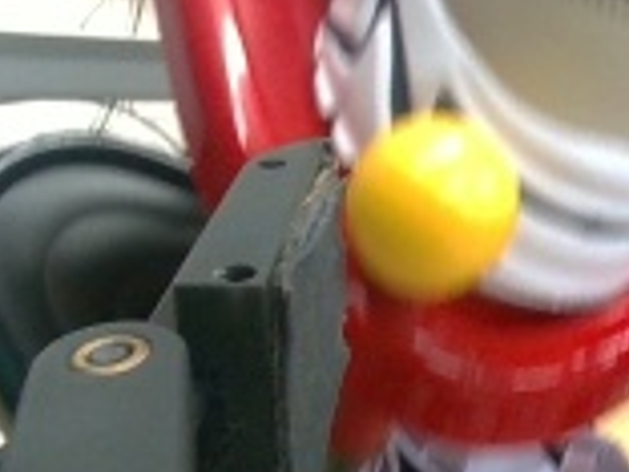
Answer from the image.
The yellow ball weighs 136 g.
Camera distance of the surface at (187, 58)? -> Maybe 19.9 centimeters.
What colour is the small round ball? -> Yellow
Does the yellow knob seen at (437, 203) sit beyond the 9 centimeters mark from the camera? True or false? -> true
Tell which is farther away: the surface at (191, 86) or the surface at (110, 223). -> The surface at (110, 223), by depth.
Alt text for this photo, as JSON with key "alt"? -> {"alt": "Blurry close-up of a dark grey gripper beside a round ball-like part and a shiny object"}
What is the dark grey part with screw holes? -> Part of a gripper
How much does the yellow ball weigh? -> The yellow ball weighs 136 g.
